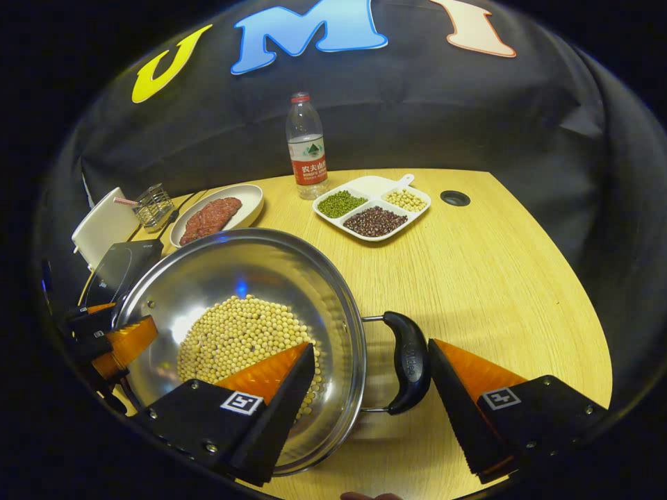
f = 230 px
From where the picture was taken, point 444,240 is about twenty-seven centimetres away.
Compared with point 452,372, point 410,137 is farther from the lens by thirty-three centimetres.
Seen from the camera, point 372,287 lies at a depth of twenty-four centimetres.
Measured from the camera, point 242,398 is seven centimetres away.
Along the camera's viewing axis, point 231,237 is twenty-three centimetres out.
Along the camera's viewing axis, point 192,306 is twenty-three centimetres out.
